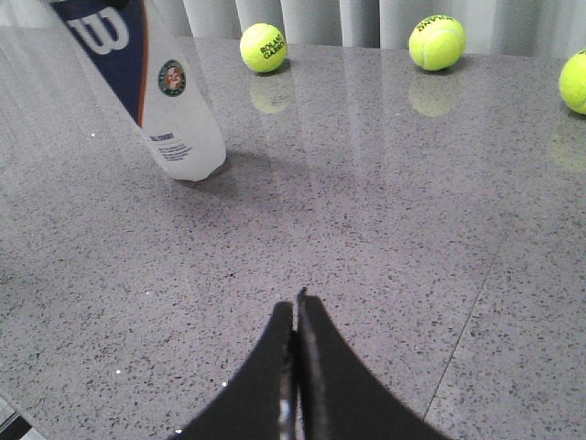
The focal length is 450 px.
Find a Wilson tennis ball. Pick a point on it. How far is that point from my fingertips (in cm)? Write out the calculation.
Where the fingertips would meet: pixel (301, 333), depth ≈ 11.7 cm
Wilson tennis ball: pixel (572, 77), depth ≈ 43.3 cm
Ahead = object depth - fingertip depth = 43.3 - 11.7 = 31.6 cm
Right of the fingertips ≈ 26.6 cm
Down from the fingertips ≈ -15.8 cm
Distance = √(ahead² + right² + down²) = √(31.6² + 26.6² + (-15.8)²) = 44.2 cm
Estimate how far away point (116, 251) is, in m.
0.384
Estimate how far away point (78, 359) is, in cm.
29.8
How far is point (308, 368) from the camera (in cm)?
8.5
